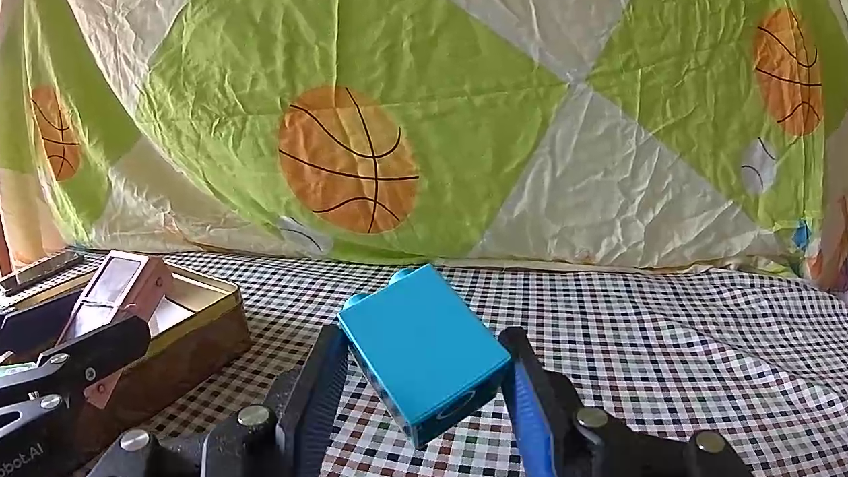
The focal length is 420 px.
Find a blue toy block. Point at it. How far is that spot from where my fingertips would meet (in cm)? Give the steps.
Where the fingertips would meet: pixel (423, 343), depth ≈ 12.9 cm
Blue toy block: pixel (428, 356), depth ≈ 10.0 cm
Forward = object depth - fingertip depth = 10.0 - 12.9 = -2.9 cm
Right of the fingertips ≈ 0.1 cm
Down from the fingertips ≈ -0.5 cm
Straight-line distance = √(forward² + right² + down²) = √((-2.9)² + 0.1² + (-0.5)²) = 2.9 cm
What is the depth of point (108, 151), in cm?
47.1
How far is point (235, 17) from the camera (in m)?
0.390
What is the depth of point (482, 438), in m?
0.223
